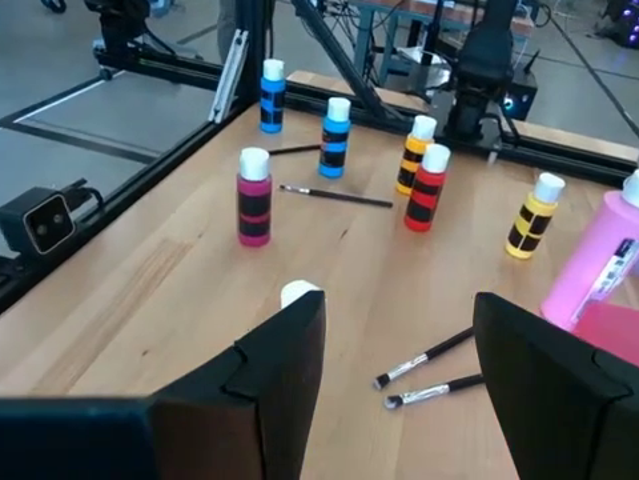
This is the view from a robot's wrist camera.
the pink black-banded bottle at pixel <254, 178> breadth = 3.1 cm
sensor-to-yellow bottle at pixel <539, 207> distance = 45.7 cm
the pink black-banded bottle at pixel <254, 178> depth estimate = 40.1 cm
